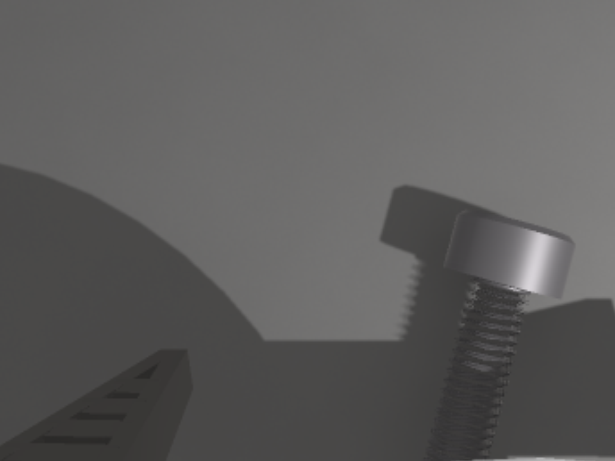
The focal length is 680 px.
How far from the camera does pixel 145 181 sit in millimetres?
144

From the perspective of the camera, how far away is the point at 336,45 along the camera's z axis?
141 millimetres

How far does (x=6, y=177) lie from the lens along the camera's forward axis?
0.482ft

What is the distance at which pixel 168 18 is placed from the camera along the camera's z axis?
0.144 meters

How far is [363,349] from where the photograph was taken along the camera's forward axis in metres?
0.139

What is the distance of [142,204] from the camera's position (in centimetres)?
14.4

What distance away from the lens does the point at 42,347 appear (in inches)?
5.74
